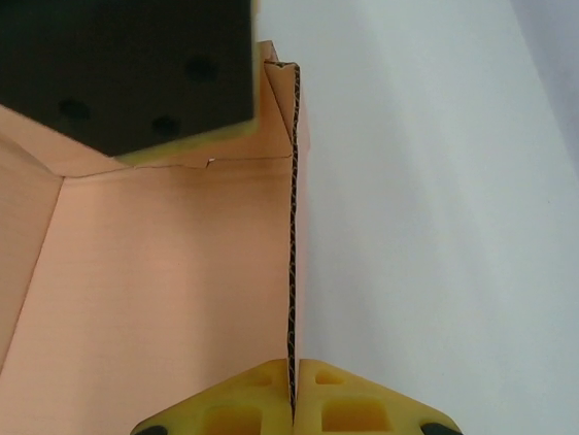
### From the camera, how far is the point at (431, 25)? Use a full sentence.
From the viewpoint of this photo, the point at (431, 25) is 13.6 in away.

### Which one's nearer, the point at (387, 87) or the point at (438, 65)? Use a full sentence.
In the depth comparison of the point at (387, 87) and the point at (438, 65), the closer one is the point at (387, 87).

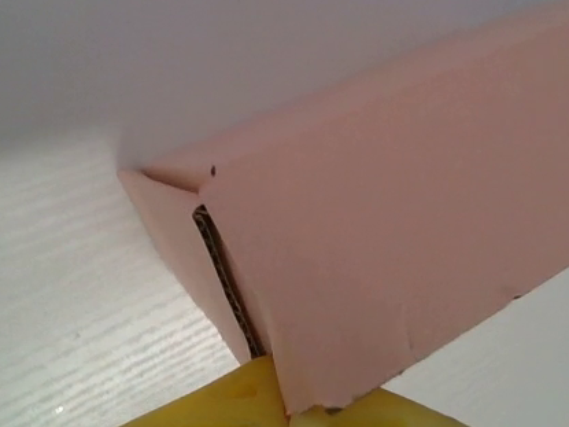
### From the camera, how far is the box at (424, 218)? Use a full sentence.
From the viewpoint of this photo, the box at (424, 218) is 3.5 in away.

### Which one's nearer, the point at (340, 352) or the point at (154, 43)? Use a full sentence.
In the depth comparison of the point at (340, 352) and the point at (154, 43), the closer one is the point at (340, 352).

